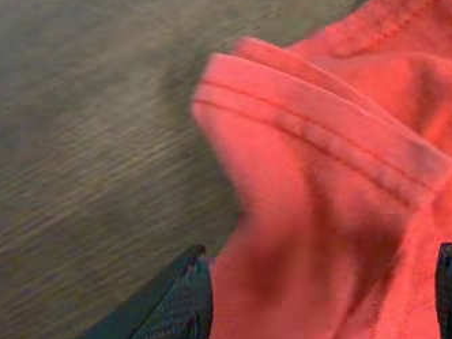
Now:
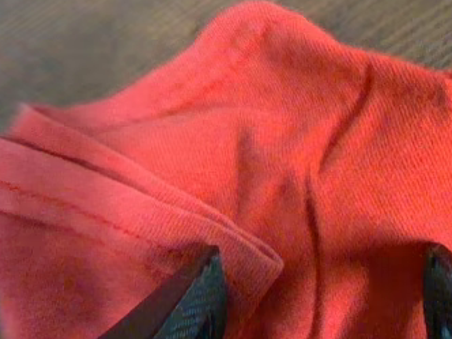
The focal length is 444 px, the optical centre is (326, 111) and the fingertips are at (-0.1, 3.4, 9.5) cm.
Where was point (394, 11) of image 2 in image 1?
out of view
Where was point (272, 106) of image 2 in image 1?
[444, 53]
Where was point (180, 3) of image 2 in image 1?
out of view
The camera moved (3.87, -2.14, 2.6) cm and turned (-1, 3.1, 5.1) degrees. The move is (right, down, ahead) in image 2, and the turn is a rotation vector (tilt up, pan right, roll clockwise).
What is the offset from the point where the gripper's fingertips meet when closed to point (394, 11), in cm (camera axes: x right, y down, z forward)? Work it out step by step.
In image 1: out of view, so can't triangulate
Depth ≈ 12.2 cm
Right of the camera = (x - centre x) * depth / focal length = (394 - 326) * 12.2 / 444 = 1.9 cm
Down from the camera = (y - centre y) * depth / focal length = (11 - 111) * 12.2 / 444 = -2.7 cm
From the fingertips = (right, down, depth) - fingertips = (1.9, -2.7, 12.2) - (-0.1, 3.4, 9.5) = (2.0, -6.1, 2.7) cm
Would closing now pinch that exact spot? no
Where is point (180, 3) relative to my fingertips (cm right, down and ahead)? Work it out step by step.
In image 1: out of view, so can't triangulate
Depth ≈ 13.4 cm
Right of the camera = (x - centre x) * depth / focal length = (180 - 326) * 13.4 / 444 = -4.4 cm
Down from the camera = (y - centre y) * depth / focal length = (3 - 111) * 13.4 / 444 = -3.3 cm
From the fingertips = (right, down, depth) - fingertips = (-4.4, -3.3, 13.4) - (-0.1, 3.4, 9.5) = (-4.3, -6.7, 3.9) cm
Would closing now pinch that exact spot? no
